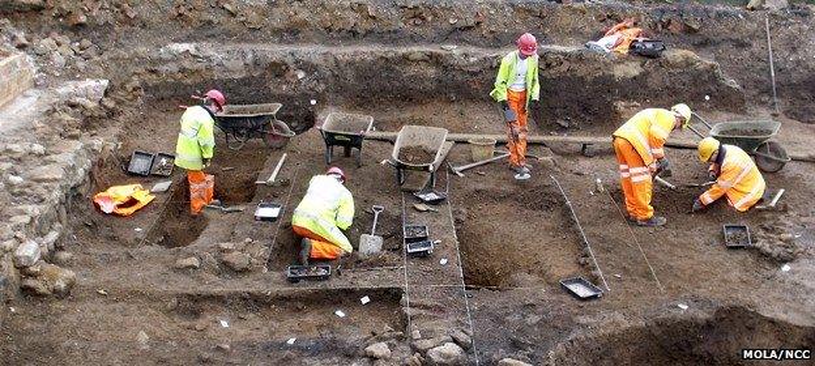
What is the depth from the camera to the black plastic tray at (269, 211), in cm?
939.1
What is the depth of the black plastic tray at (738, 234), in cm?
918.0
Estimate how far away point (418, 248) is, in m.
8.438
